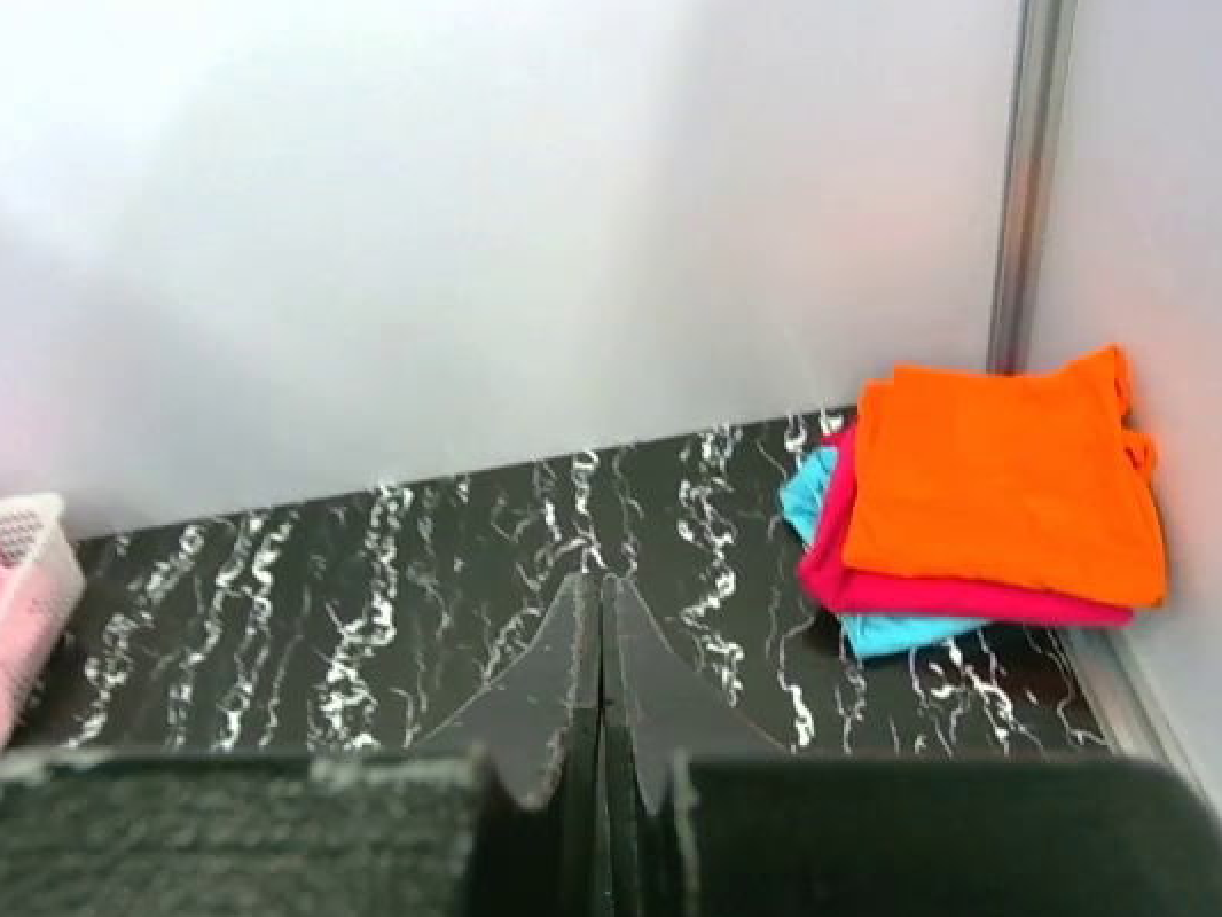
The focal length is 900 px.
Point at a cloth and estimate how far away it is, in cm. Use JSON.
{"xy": [1000, 480], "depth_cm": 68.6}
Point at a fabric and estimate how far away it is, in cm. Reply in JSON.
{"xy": [842, 590], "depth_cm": 71.0}
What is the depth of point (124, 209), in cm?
74.6
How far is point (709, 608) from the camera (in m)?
0.782
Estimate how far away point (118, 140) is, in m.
0.704
